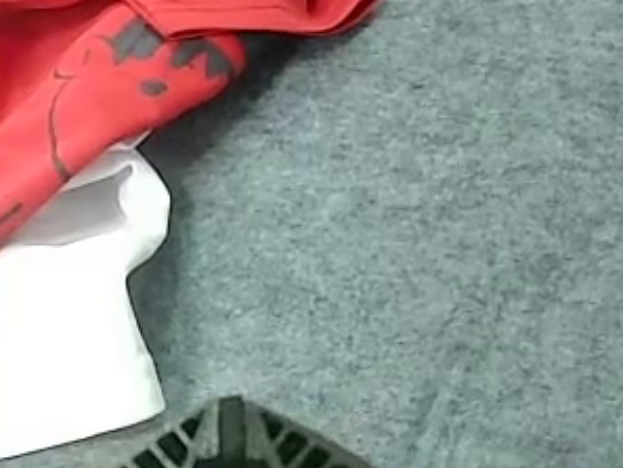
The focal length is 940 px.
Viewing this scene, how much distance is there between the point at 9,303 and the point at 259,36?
0.484 ft

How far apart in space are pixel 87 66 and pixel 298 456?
27.8 cm

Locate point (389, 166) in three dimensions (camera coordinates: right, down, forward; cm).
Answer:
(2.9, -2.5, 36.0)

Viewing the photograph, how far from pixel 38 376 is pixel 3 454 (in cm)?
2.8

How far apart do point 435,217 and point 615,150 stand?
70 millimetres

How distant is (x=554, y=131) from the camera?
35.7cm

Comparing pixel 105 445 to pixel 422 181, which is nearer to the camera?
pixel 105 445

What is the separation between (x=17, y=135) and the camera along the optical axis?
0.35 metres

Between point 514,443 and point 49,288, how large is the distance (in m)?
0.16

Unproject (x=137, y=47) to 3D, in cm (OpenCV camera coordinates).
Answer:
(-6.7, -7.2, 36.8)

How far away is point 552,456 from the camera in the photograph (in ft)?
0.94

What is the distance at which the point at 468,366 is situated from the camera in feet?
1.01

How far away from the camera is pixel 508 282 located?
0.32 meters

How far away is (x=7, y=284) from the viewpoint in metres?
0.32

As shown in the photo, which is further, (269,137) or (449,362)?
(269,137)

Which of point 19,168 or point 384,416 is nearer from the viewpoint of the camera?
point 384,416

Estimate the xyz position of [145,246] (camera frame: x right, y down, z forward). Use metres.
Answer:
(-0.059, 0.004, 0.333)

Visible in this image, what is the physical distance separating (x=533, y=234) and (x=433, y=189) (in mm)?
41

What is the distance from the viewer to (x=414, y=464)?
292mm

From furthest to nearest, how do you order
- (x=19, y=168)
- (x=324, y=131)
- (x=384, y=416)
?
(x=324, y=131), (x=19, y=168), (x=384, y=416)

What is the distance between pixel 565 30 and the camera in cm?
38.5

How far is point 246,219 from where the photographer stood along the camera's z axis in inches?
14.05

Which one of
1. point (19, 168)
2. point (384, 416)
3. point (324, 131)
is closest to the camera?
point (384, 416)
